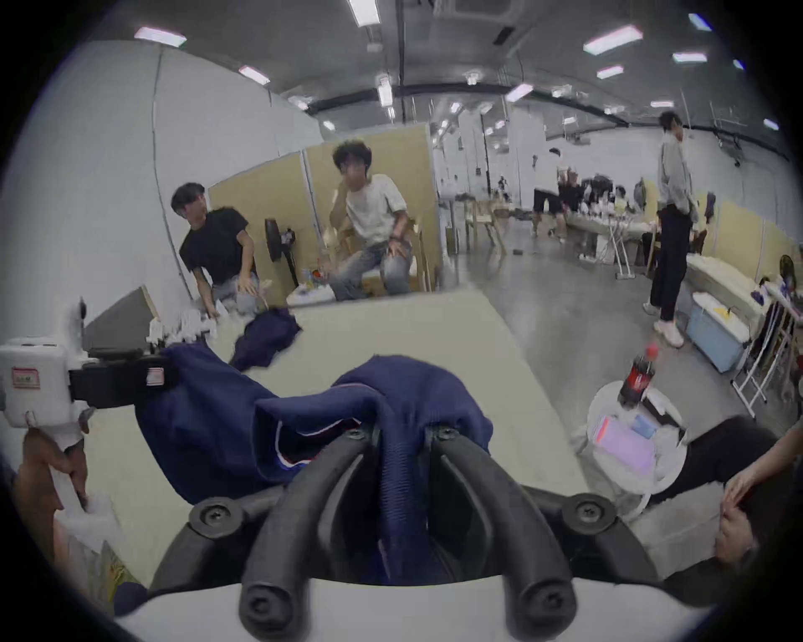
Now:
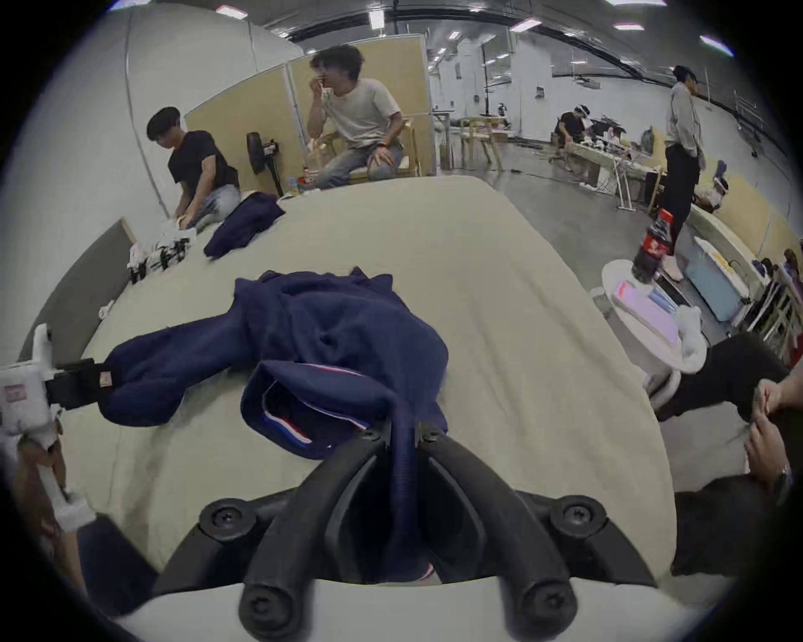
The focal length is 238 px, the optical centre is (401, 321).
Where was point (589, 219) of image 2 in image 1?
[589, 297]
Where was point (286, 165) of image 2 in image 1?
[301, 256]
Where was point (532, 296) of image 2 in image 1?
[517, 456]
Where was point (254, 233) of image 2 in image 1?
[274, 352]
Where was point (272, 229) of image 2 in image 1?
[291, 347]
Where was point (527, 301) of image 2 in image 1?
[512, 461]
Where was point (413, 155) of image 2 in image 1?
[420, 258]
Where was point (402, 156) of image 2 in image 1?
[411, 256]
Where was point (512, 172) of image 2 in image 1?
[514, 253]
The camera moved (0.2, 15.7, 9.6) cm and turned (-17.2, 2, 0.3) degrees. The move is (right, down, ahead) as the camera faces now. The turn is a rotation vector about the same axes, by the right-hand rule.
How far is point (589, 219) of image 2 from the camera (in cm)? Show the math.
In image 1: (589, 297)
Lens distortion: too large to triangulate
Estimated depth ~ 149.2 cm
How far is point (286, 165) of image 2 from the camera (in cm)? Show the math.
In image 1: (301, 256)
Lens distortion: too large to triangulate
Estimated depth ~ 149.7 cm
